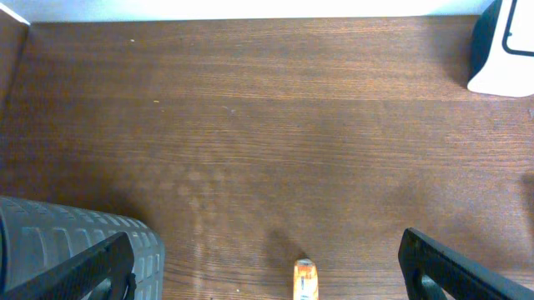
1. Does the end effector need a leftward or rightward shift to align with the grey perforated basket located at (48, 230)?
left
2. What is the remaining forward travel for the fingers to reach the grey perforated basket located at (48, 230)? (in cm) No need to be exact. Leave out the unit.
6
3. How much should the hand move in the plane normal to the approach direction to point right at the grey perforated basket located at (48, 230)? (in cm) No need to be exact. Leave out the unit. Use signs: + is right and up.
[-14, -5]
